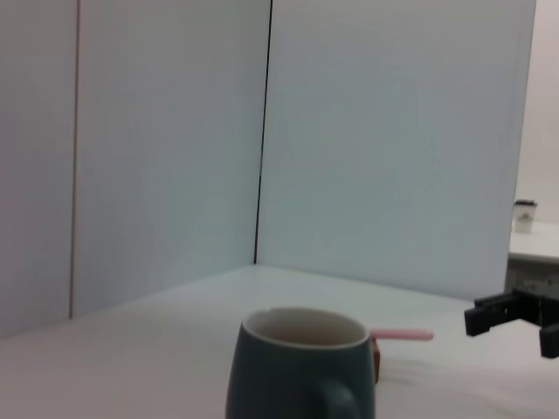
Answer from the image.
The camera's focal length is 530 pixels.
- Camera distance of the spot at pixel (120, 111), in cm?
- 62 cm
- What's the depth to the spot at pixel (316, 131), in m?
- 0.88 m
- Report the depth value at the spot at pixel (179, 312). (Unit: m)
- 0.64 m
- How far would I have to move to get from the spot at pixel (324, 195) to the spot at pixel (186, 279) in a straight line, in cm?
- 27 cm
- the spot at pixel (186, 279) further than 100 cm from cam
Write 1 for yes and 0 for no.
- 0
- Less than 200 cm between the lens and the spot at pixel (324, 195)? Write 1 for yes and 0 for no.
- 1
